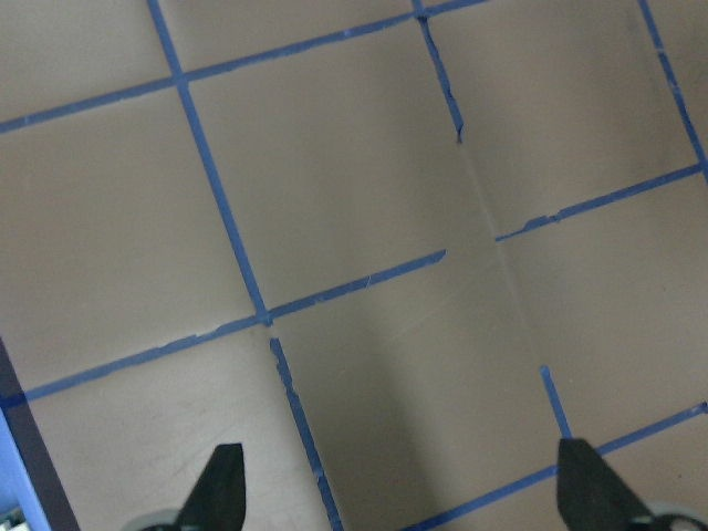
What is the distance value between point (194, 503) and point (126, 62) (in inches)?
18.28

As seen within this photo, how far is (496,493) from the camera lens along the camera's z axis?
1.628 ft

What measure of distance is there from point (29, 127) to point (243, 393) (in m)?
0.306

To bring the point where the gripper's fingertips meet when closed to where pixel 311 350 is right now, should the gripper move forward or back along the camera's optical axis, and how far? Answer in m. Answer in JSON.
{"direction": "forward", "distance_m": 0.319}

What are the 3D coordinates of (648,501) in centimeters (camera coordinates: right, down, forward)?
(29.5, 23.7, 51.7)

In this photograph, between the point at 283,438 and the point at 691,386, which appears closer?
the point at 283,438

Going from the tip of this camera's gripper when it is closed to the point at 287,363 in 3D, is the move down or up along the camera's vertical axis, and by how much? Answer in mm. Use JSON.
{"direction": "down", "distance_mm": 32}

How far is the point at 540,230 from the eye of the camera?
1.689 feet

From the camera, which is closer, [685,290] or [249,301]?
[249,301]

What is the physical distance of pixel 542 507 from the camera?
50.2 centimetres

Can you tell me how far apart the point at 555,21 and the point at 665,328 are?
13.23 inches

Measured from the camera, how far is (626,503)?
0.111 meters

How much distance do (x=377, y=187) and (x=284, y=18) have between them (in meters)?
0.185

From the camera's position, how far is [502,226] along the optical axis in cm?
51.0

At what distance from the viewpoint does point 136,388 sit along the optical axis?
1.502 ft

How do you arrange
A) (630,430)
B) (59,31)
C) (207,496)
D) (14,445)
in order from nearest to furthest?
1. (207,496)
2. (14,445)
3. (59,31)
4. (630,430)

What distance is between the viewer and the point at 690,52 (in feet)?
1.797

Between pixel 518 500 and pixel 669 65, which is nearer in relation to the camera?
pixel 518 500

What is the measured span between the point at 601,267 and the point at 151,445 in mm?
465

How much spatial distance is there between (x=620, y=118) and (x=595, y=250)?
0.463 feet

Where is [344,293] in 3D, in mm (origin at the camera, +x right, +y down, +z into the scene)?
(-12, 25, 486)

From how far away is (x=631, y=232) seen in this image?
52.8 cm

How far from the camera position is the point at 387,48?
0.504 meters

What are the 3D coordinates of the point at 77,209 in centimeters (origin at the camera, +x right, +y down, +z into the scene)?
(-24.9, -5.2, 45.8)

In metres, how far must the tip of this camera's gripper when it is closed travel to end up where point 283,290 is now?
0.331

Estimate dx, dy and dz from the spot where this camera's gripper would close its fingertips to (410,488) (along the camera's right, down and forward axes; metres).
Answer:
(0.039, 0.152, 0.325)

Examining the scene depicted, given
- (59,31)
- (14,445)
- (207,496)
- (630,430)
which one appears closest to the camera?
(207,496)
